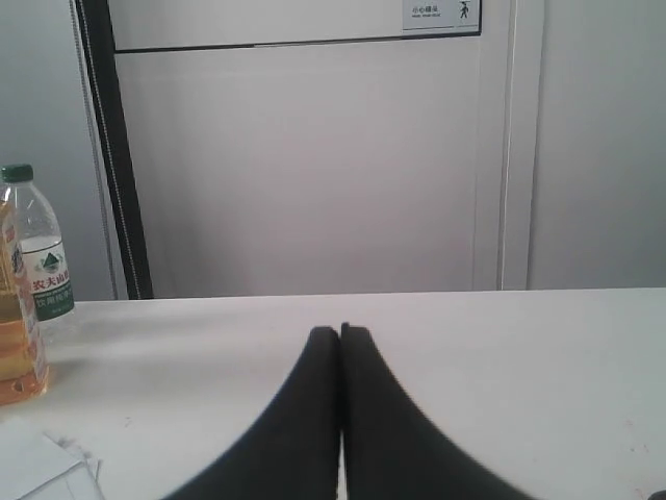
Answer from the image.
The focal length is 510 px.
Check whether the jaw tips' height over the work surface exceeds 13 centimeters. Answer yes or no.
yes
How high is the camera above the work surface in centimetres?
29.7
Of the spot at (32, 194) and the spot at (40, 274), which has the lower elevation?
spot at (40, 274)
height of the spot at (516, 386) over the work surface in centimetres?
0.0
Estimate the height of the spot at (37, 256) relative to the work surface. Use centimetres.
12.2
